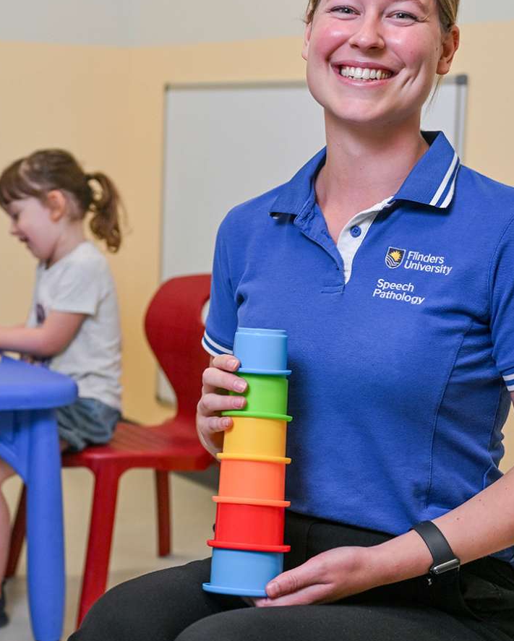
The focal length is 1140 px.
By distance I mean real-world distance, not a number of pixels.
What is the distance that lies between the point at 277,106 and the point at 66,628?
5.04 feet

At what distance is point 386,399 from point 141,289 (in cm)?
267

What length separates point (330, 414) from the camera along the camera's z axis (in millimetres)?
1296

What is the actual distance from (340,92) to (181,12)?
2448 millimetres

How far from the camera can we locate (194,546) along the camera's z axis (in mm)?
3017

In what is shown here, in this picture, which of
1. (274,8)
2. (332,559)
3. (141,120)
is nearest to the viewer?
(332,559)

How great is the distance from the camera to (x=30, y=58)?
379 centimetres

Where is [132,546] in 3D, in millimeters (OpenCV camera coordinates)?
(-323, 588, 2986)

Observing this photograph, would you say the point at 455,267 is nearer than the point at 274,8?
Yes

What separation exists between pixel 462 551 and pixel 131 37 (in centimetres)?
306

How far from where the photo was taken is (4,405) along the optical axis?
2.13 metres

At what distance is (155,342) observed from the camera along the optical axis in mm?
2735

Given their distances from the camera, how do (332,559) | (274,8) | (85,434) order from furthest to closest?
(274,8)
(85,434)
(332,559)

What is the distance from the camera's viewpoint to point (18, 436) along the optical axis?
2.26m

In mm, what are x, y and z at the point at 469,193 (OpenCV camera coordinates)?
(246, -147, 1308)

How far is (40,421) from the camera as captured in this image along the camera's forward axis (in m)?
2.24

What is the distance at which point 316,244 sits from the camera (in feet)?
4.49

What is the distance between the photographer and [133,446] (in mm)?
2552

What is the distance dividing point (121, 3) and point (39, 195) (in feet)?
4.89

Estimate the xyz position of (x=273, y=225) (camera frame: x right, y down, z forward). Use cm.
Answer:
(2, -12, 144)

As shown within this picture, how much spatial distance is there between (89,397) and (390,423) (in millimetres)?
1439

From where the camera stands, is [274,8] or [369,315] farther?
[274,8]

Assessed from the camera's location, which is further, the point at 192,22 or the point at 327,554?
the point at 192,22
